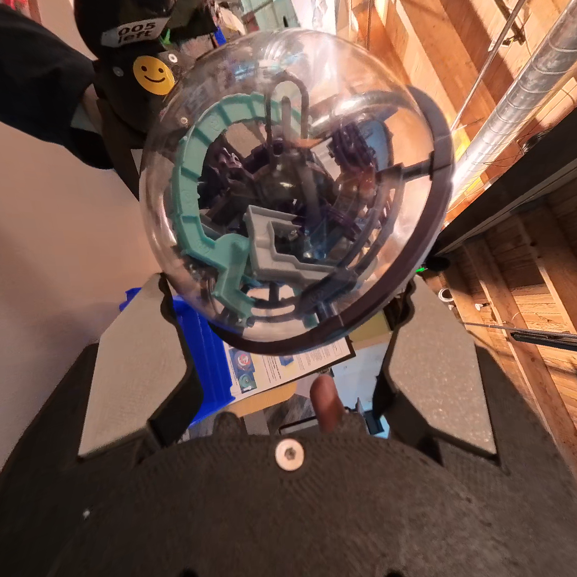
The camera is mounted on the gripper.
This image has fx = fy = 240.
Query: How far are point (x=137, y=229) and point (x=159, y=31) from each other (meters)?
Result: 0.582 m.
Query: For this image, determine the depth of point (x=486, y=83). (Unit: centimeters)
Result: 274.8 cm.
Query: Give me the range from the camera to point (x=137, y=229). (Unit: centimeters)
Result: 64.7 cm.
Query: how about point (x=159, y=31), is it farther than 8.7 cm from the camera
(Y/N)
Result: Y.
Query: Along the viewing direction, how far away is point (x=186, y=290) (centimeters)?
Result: 10.9 cm.
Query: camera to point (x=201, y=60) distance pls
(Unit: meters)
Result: 0.112 m.
